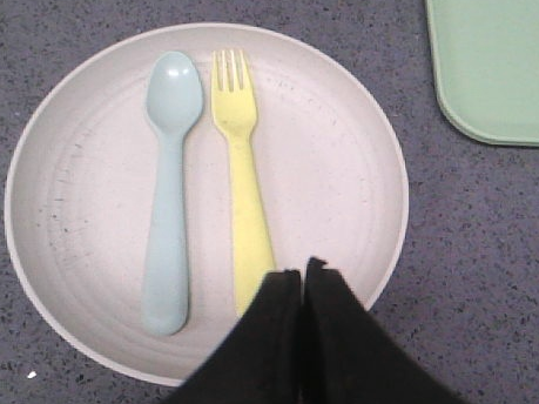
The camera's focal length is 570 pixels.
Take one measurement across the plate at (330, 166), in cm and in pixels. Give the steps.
Real span ≈ 19.8 cm
Opposite edges: (14, 267), (386, 117)
Apparent span = √((386 - 14)² + (267 - 117)²) = 401 px
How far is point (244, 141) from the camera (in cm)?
32.5
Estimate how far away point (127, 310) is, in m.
0.283
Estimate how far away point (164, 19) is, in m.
0.367
